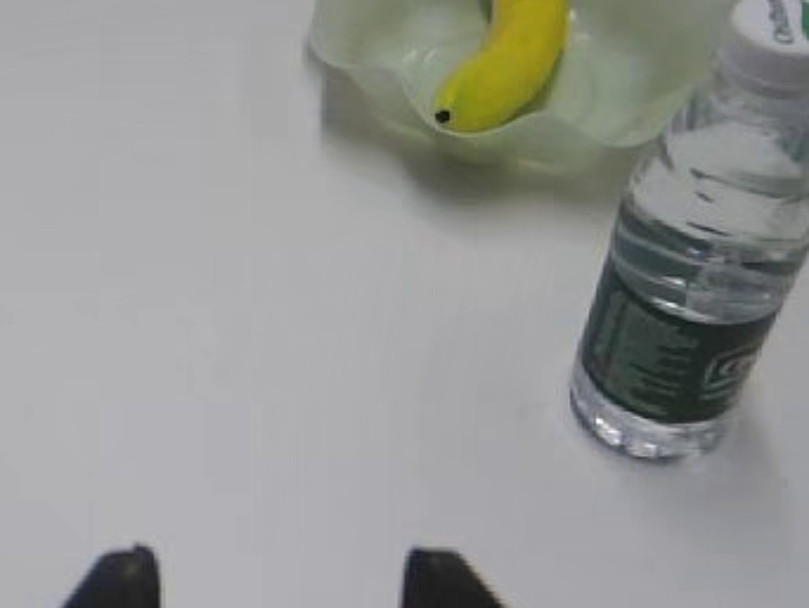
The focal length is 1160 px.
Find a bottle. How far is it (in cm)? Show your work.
Position in the image: (720, 204)
Edges: (630, 186), (800, 264)
Apparent span = sqrt((800 - 630)**2 + (264 - 186)**2) = 187 px
Real span ~ 5.6 cm
Depth = focal length * real span / apparent span = 1160 * 5.6 / 187 = 34.7 cm
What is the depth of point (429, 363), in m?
0.464
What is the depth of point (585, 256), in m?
0.505
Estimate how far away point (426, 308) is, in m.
0.484
